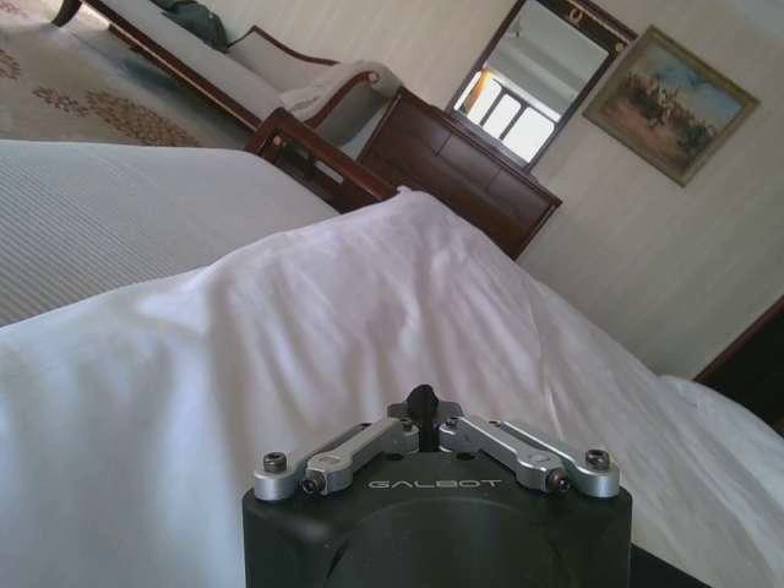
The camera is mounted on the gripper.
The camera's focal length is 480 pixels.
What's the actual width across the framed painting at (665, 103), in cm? Around 81 cm across.
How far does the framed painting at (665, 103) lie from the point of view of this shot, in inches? The framed painting at (665, 103) sits about 118 in away.
